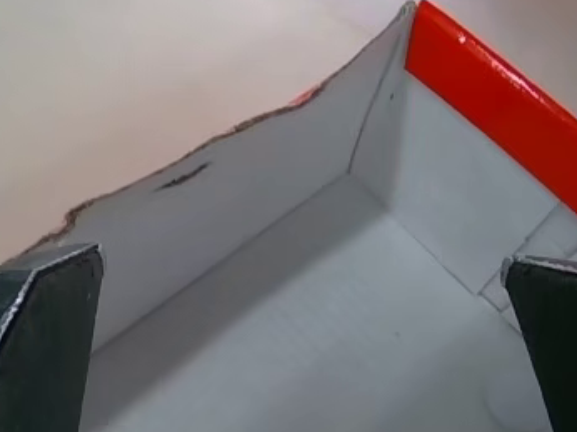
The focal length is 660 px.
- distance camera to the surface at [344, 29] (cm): 30
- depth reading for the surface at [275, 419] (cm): 20
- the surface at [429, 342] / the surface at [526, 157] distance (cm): 7
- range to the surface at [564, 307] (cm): 9
